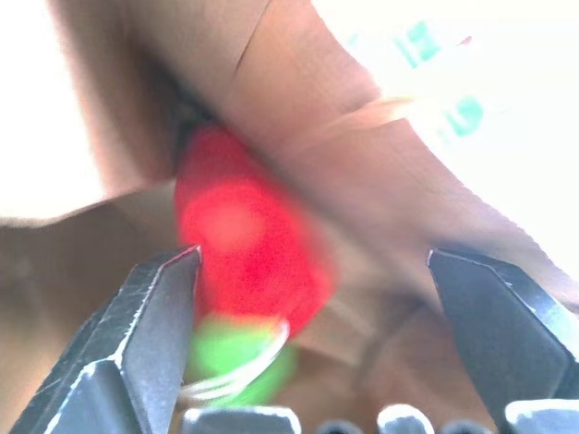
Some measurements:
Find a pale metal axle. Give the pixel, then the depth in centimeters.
The camera can't see the pale metal axle from here.
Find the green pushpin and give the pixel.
I don't see any green pushpin in this image.
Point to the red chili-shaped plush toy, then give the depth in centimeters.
(240, 232), 10.2 cm
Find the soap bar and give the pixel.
I can't tell, because I don't see any soap bar.
